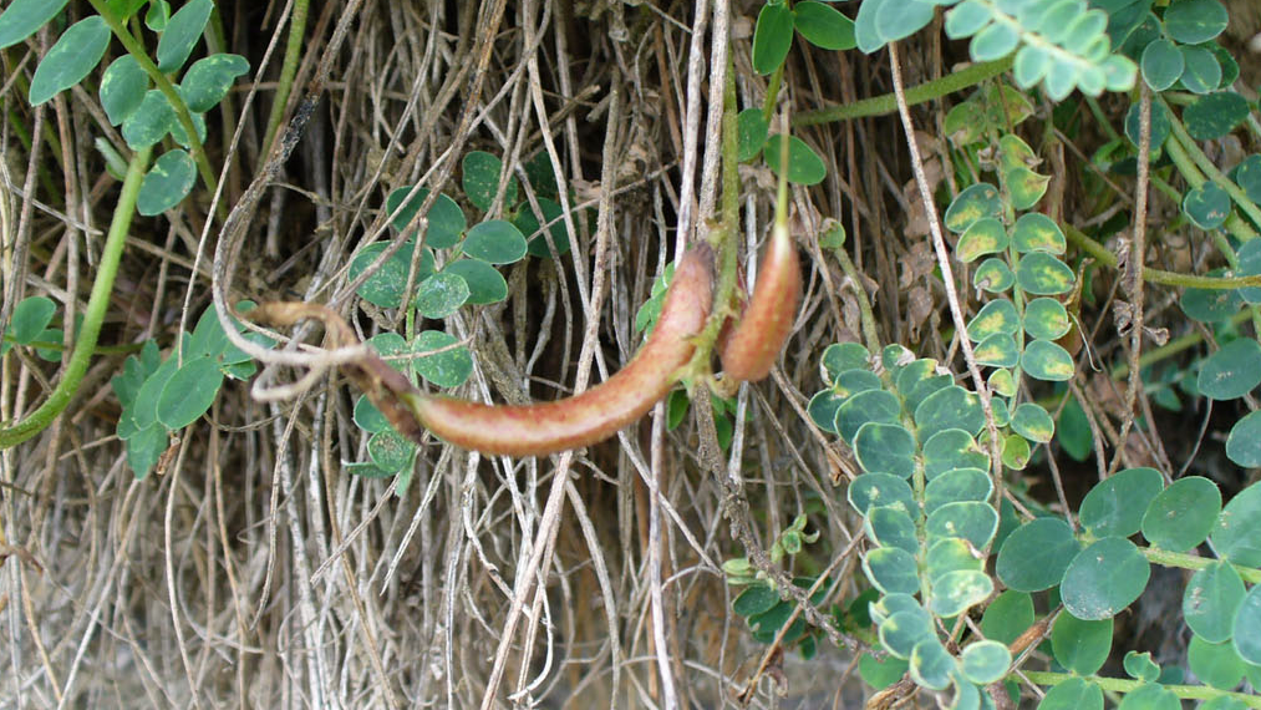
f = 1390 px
> Let me know the depth of the pair of seed pods. I need it in inches. Answer in JSON.
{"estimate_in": 5.7}
> The pair of seed pods: how long? I need it in inches. Answer in JSON.
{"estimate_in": 1.6}
